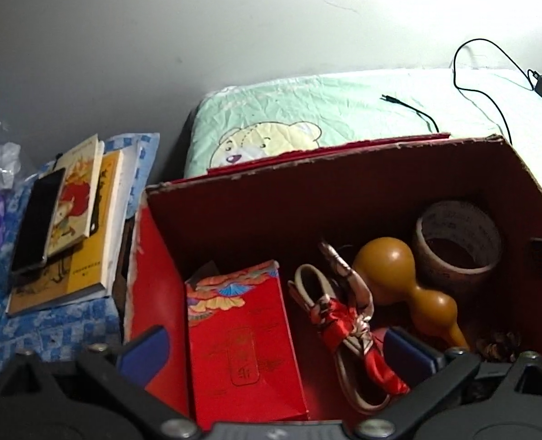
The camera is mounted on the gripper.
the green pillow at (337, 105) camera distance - 0.505 meters
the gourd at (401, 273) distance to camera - 0.257 meters
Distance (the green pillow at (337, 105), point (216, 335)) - 0.399 meters
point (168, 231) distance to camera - 0.266 meters
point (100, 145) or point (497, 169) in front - point (497, 169)
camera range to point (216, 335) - 0.253 meters
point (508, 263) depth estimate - 0.246 meters
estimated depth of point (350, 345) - 0.230 meters
